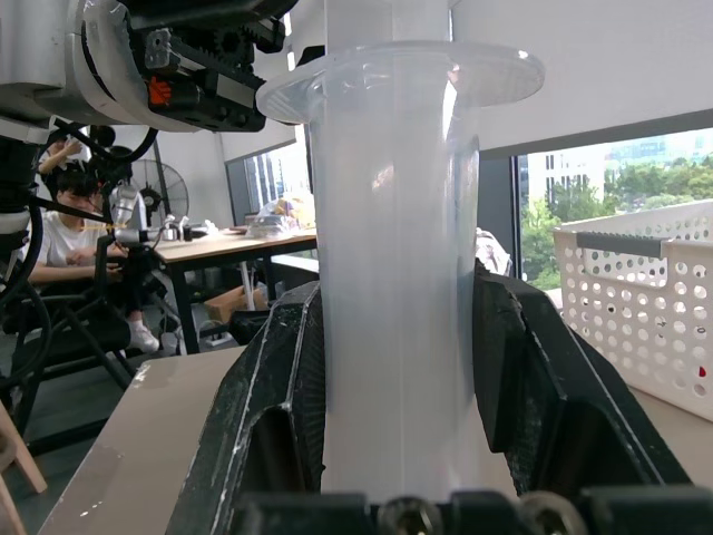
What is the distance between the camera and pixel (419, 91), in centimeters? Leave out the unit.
7.6

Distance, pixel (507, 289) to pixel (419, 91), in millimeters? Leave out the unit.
38

